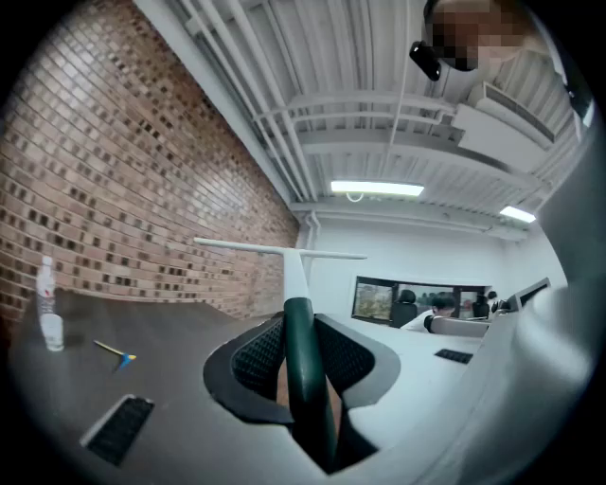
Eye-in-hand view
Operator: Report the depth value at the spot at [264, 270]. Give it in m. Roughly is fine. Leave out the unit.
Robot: 3.0
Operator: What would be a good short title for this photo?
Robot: A Robot's View of the Workroom
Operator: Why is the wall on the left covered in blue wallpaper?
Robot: It isn't; it's patterned brick.
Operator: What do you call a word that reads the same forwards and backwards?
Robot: A palindrome
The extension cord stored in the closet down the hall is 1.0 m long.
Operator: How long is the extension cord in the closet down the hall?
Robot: The extension cord is 1.0 m long.
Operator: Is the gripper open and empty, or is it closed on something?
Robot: Closed on something
